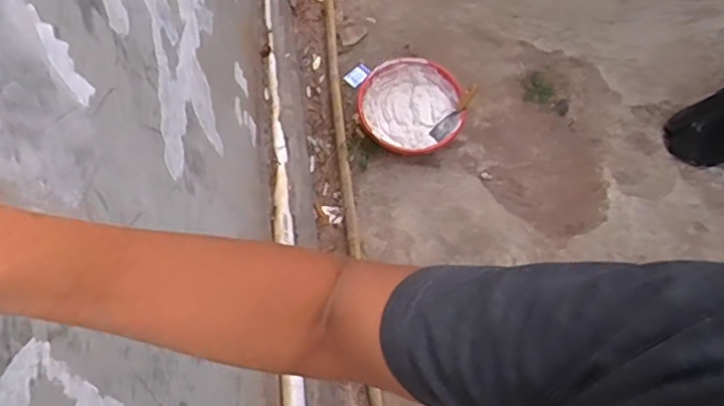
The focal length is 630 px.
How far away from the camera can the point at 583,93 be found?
5.349 feet

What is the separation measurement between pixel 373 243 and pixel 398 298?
3.898ft

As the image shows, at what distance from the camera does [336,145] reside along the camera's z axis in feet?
5.172

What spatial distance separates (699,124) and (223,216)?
118.1 cm

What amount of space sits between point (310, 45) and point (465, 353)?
1497 mm

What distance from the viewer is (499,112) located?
5.344ft

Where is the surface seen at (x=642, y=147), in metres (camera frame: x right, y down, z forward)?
(0.728, -0.145, 1.612)

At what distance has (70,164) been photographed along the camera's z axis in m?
0.553

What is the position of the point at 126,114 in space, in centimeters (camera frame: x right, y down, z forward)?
(-25.4, -9.6, 69.6)

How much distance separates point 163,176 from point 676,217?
4.146 feet

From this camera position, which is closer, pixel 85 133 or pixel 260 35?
pixel 85 133

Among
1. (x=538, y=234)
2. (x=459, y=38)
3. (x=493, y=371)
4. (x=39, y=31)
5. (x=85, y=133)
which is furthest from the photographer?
(x=459, y=38)

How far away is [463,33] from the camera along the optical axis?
1.736 m

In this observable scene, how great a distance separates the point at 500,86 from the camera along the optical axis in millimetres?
1631

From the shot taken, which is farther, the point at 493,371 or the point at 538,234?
the point at 538,234

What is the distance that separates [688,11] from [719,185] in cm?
52.9

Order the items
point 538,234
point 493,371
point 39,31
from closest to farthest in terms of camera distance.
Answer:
1. point 493,371
2. point 39,31
3. point 538,234

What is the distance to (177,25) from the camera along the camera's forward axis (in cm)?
91.9

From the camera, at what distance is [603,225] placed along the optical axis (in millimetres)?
1519

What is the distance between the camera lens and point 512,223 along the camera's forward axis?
149.9cm

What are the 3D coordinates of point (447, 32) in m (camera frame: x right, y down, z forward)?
(0.236, -0.467, 1.727)

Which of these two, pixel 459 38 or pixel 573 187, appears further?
pixel 459 38

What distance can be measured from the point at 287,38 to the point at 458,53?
1.509 ft
